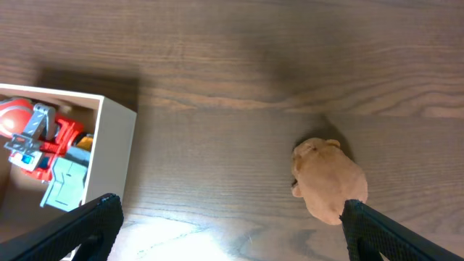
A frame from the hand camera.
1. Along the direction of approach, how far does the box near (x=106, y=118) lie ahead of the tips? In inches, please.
7.7 inches.
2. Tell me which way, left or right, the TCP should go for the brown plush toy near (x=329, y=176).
Right.
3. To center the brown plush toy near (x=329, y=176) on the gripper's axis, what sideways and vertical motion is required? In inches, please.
Right: 4.8 inches, down: 4.0 inches.
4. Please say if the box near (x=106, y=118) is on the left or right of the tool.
Left.
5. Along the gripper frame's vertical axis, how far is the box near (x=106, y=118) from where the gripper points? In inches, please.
Down: 1.4 inches.
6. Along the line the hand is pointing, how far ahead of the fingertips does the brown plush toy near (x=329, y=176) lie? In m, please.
0.167 meters.
